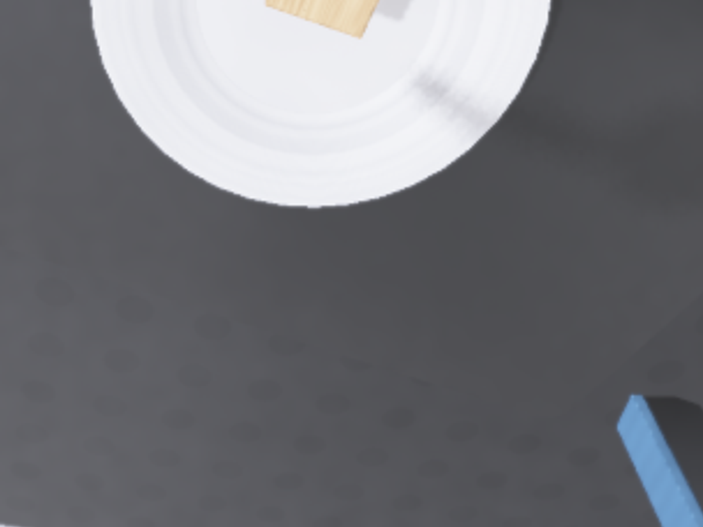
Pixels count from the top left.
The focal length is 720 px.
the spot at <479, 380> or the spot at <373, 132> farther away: spot at <479, 380>
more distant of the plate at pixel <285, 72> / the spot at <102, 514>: spot at <102, 514>
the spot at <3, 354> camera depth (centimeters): 36.1
